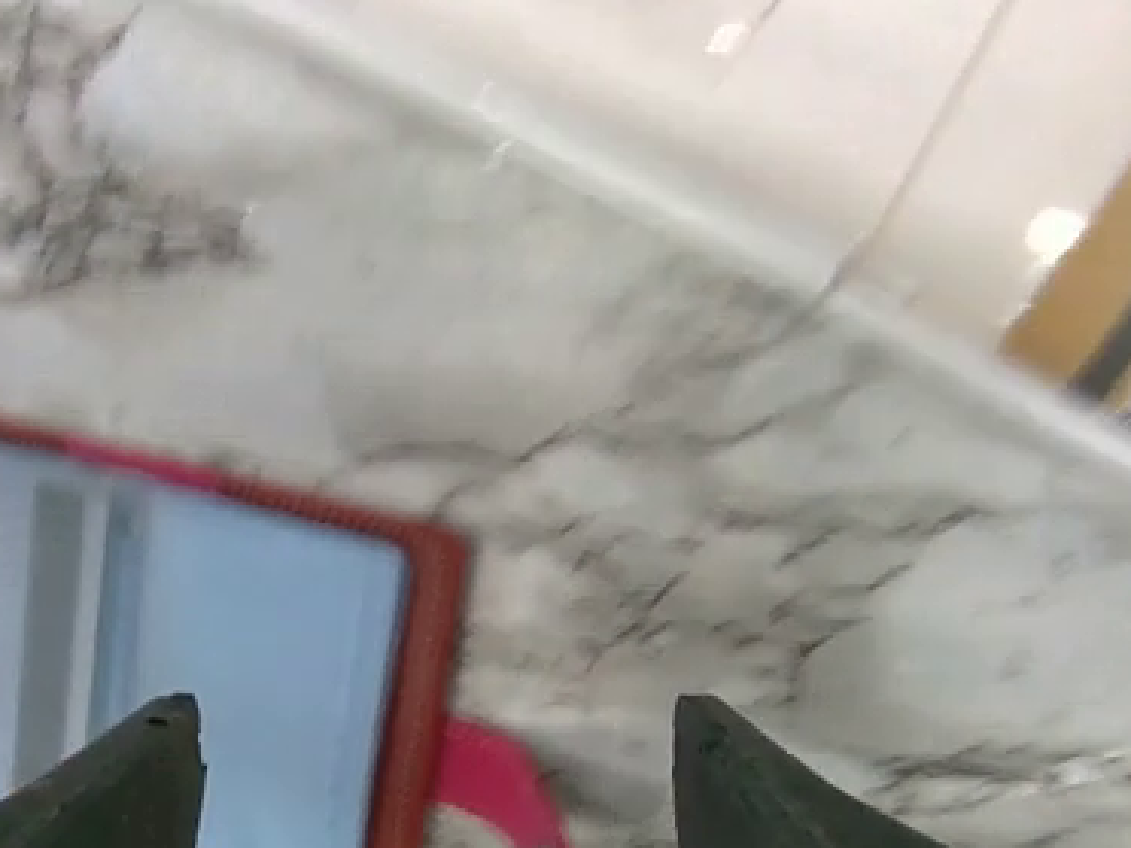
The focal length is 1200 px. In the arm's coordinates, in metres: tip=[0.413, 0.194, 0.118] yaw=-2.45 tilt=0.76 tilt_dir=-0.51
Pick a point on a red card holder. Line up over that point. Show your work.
Red card holder: pixel (433, 758)
Going straight down, the gripper lands at: (614, 585)
Error right in the picture ≈ -0.040 m
Error up in the picture ≈ -0.040 m
Picture right, in the arm's axes = (cos(yaw), sin(yaw)) = (cos(-2.45), sin(-2.45)) = (-0.770, -0.638)
Picture up, in the arm's axes = (-sin(yaw), cos(yaw)) = (0.638, -0.770)
Move = error right × picture right + error up × picture up = -0.040 × (-0.770, -0.638) + (-0.040) × (0.638, -0.770) = (0.005, 0.056) m
Goal = tip + move = (0.413, 0.194) + (0.005, 0.056) = (0.418, 0.250) m
Distance to move = √(0.005² + 0.056²) = 0.056 m
Lined up already (within 0.02 m)? 0.056 ≥ 0.02, so no
